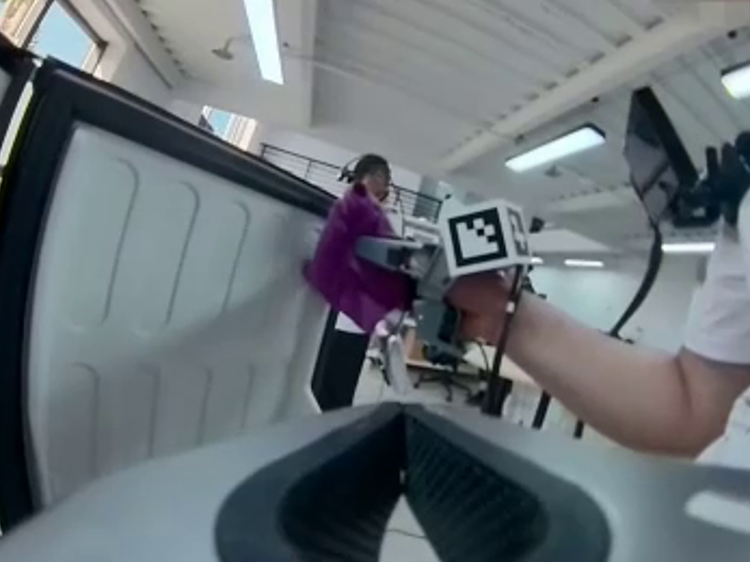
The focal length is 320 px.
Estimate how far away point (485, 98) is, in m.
2.653
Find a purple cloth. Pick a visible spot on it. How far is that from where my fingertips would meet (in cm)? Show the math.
Where the fingertips would meet: pixel (420, 394), depth: about 11.0 cm
Purple cloth: pixel (364, 292), depth: about 37.8 cm
Ahead = object depth - fingertip depth = 37.8 - 11.0 = 26.8 cm
Right of the fingertips: about -4.9 cm
Down from the fingertips: about 0.2 cm
Straight-line distance = sqrt(ahead^2 + right^2 + down^2) = sqrt(26.8^2 + (-4.9)^2 + 0.2^2) = 27.2 cm
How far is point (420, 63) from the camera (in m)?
2.413
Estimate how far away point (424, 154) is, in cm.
405.3
